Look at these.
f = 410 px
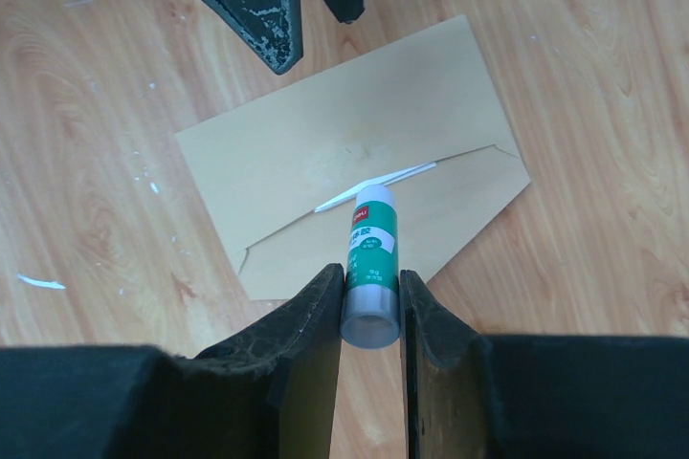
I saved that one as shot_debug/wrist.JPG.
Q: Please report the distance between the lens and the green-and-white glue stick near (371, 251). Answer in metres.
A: 0.146
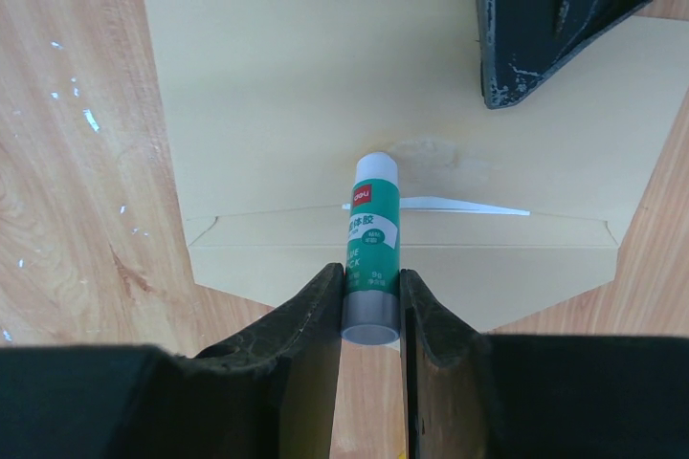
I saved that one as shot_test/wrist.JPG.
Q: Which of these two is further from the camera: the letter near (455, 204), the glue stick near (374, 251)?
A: letter
